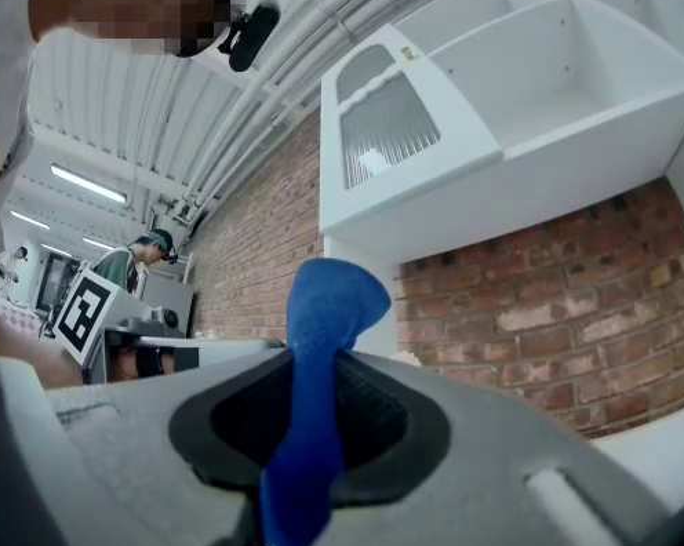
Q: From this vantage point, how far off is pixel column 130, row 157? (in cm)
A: 153.6 cm
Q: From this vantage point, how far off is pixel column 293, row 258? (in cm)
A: 94.5 cm
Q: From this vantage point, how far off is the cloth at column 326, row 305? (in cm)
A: 11.4 cm
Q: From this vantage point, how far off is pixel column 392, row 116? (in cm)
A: 31.1 cm
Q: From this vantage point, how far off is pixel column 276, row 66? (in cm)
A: 83.9 cm
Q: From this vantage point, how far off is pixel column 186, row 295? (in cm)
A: 175.3 cm
